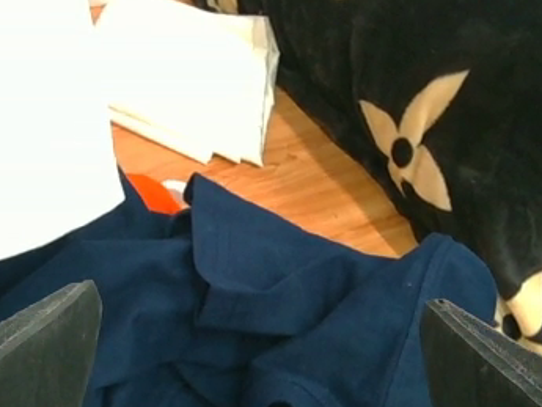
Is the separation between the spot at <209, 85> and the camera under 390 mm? No.
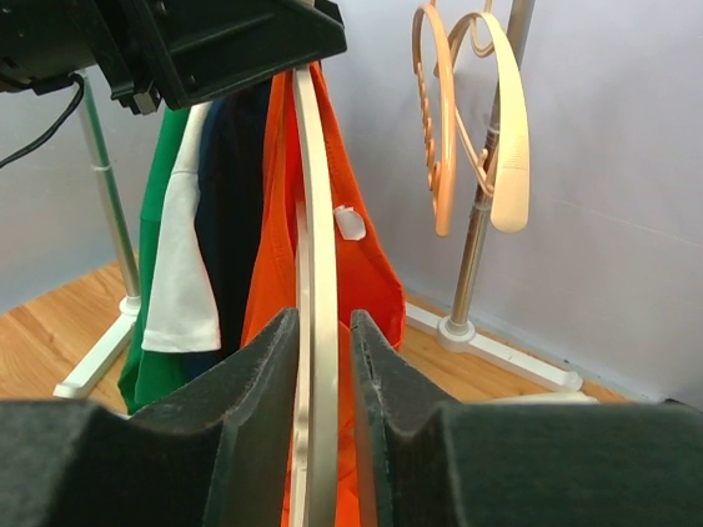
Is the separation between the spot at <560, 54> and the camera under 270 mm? No.
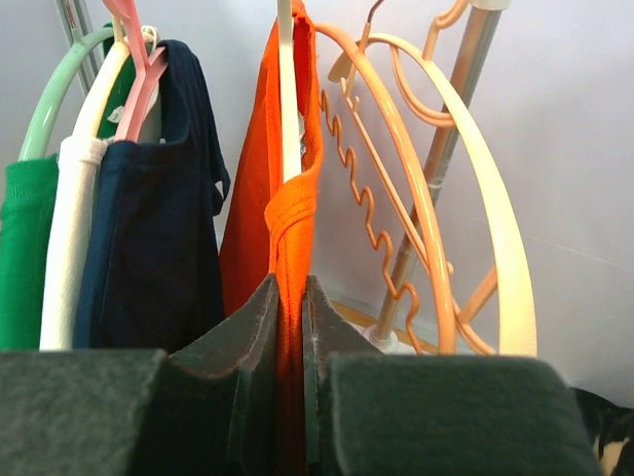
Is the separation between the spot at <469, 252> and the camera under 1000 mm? Yes.
